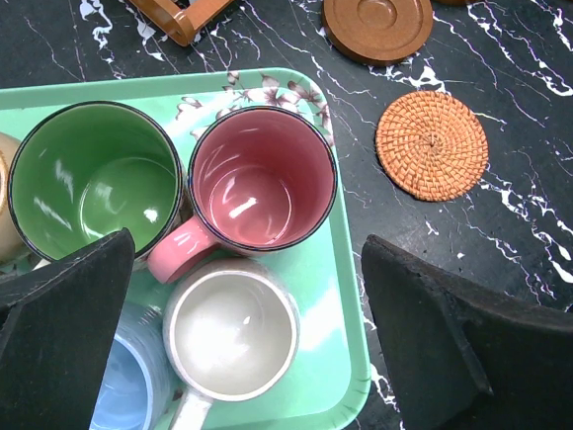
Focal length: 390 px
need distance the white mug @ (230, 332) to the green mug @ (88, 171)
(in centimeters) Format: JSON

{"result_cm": 17.0}

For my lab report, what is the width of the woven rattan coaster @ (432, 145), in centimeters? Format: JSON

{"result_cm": 10.6}

